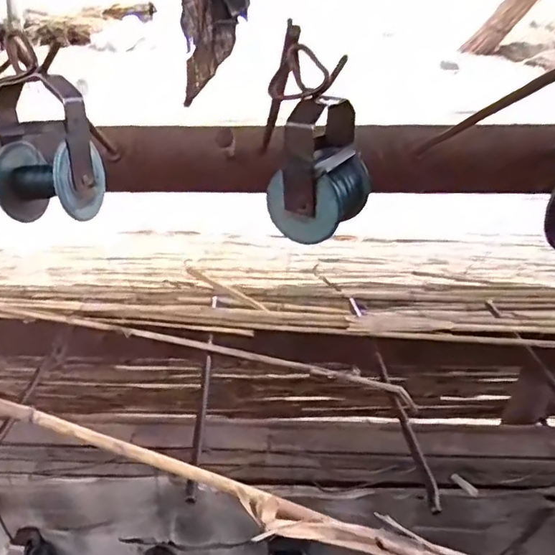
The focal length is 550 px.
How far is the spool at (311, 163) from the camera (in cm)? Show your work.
Edges: (345, 99), (303, 243)
Actual span ≈ 8.5 cm
Span in pixels = √((345 − 303)² + (243 − 99)²) = 150 px
Distance from the camera = focal length × actual span ÷ span in pixels = 550 × 8.5 ÷ 150 = 31.2 cm
